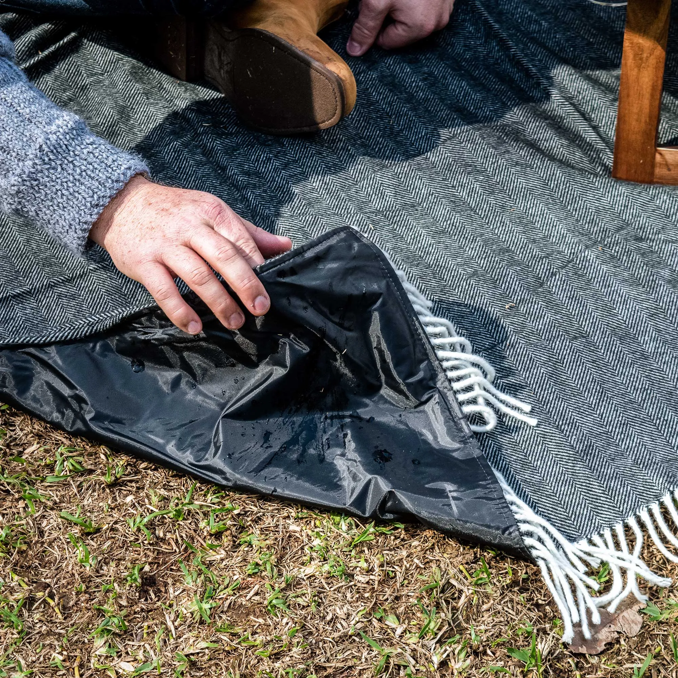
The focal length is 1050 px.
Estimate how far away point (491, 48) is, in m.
1.336
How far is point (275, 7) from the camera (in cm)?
117.4
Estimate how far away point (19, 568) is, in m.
0.892
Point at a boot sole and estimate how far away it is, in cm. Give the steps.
Location: (272, 81)
Endpoints: (206, 44), (340, 119)
Size in the image = √((340 − 206)² + (119 − 44)²) = 154 px
Real size ≈ 17.0 cm
Depth = focal length × real size ÷ size in the image = 1050 × 17.0 ÷ 154 = 115.9 cm
